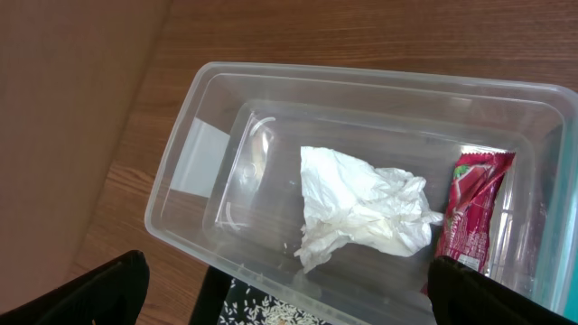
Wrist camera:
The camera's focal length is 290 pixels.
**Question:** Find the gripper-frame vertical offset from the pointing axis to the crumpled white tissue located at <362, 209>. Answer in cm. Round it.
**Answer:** The gripper's vertical error to the crumpled white tissue located at <362, 209>, expressed in its own frame, is 9 cm down.

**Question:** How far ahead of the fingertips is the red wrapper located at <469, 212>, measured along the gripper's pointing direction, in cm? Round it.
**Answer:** 13 cm along the approach axis.

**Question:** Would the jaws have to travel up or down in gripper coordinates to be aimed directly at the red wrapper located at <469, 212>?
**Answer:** To aim directly at the red wrapper located at <469, 212>, the end effector must shift, in its own frame, down.

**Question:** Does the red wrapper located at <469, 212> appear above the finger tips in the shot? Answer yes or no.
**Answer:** Yes.

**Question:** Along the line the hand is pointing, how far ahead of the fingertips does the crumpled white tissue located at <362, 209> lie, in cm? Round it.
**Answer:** 15 cm more.

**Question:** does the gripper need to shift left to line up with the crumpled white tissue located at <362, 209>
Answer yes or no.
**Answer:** No

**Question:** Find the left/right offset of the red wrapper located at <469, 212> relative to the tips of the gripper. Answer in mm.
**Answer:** For the red wrapper located at <469, 212>: 154 mm to the right.

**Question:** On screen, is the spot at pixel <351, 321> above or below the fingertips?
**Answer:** In the photo, the spot at pixel <351, 321> is below the fingertips.

